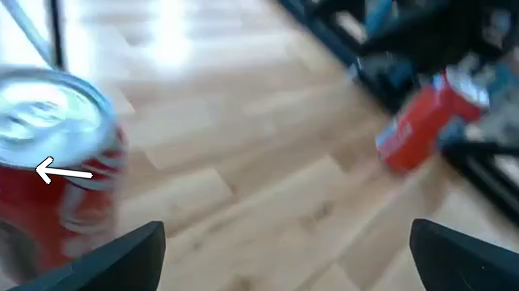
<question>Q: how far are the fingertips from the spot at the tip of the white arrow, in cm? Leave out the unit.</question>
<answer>9.1</answer>
